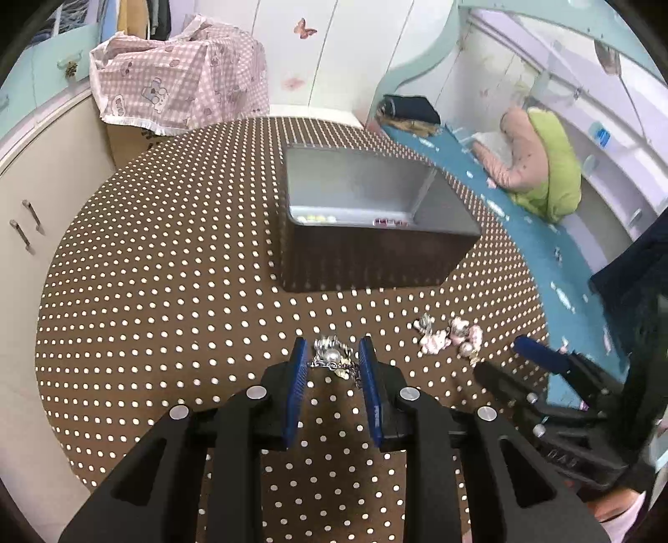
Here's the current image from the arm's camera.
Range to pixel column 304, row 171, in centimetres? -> I'd estimate 20.6 centimetres.
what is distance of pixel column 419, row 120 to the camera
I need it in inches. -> 47.3 inches.
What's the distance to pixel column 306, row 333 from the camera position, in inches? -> Its depth is about 6.8 inches.
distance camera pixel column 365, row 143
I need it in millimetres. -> Approximately 370 millimetres.
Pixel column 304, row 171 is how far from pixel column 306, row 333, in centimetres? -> Roughly 13.3 centimetres in a straight line.
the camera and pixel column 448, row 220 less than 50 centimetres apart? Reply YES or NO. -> YES
